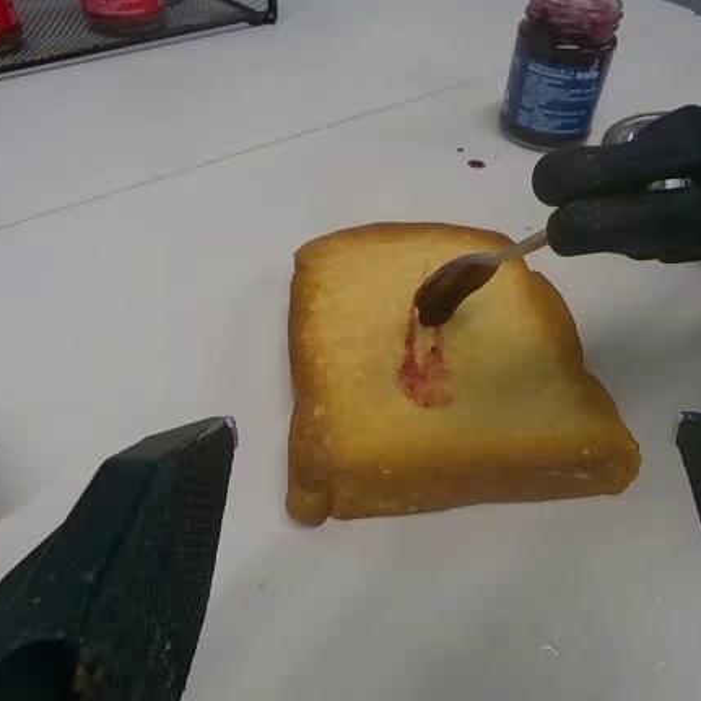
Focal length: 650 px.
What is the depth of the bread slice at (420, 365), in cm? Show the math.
Actual span ≈ 10.6 cm
Edges: (292, 379), (581, 349)
Apparent span = √((581 - 292)² + (379 - 349)²) = 291 px
Depth = focal length · actual span / apparent span = 650 · 10.6 / 291 = 23.7 cm
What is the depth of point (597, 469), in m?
0.211
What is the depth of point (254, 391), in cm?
22.7
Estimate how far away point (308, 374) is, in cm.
22.3
